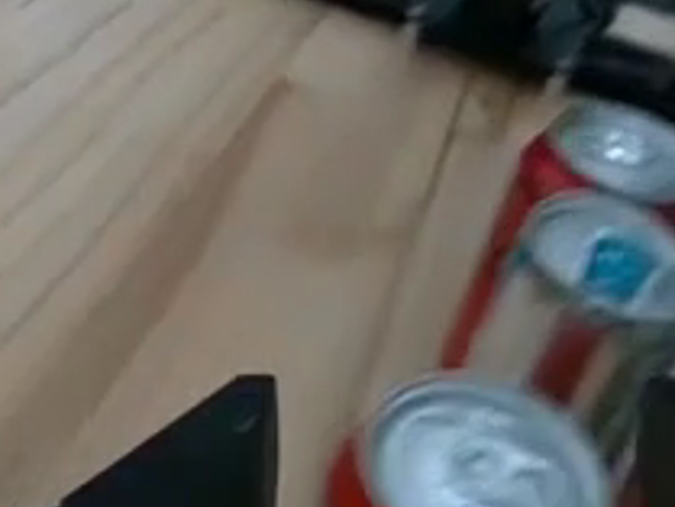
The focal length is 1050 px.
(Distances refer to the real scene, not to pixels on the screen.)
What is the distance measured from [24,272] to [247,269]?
104mm

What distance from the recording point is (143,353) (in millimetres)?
460

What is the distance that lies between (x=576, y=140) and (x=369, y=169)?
27.2cm

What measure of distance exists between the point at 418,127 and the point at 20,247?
0.869 ft

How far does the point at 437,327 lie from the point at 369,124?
0.228 m

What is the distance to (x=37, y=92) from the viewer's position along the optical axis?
59.2 cm

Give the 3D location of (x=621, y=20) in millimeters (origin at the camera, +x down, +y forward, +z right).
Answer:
(-187, 833, 229)

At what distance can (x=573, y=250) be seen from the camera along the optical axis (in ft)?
0.906

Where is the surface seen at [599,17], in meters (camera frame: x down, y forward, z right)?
(-0.170, 0.746, 0.189)

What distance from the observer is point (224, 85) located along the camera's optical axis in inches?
25.22

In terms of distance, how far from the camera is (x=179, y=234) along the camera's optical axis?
524 mm

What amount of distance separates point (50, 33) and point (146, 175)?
148 millimetres

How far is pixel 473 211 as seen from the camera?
1.688 feet

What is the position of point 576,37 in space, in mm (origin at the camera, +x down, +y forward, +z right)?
(-154, 737, 170)

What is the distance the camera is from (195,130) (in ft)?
1.959

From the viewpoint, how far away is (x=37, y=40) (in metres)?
0.634

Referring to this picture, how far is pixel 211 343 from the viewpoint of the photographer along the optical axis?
472mm
